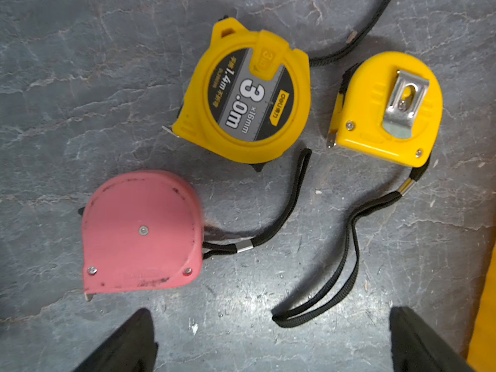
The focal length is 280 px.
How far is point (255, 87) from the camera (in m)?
0.130
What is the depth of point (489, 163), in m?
0.184
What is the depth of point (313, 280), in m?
0.175
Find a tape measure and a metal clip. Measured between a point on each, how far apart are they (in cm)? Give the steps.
Tape measure: at (244, 113), depth ≈ 13.1 cm
Metal clip: at (402, 110), depth ≈ 14.8 cm
Offset in the image plane ≈ 8.3 cm
Depth offset = 14.8 − 13.1 = 1.7 cm
Total distance = √(offset in the image plane² + depth offset²) = √(8.3² + 1.7²) = 8.5 cm
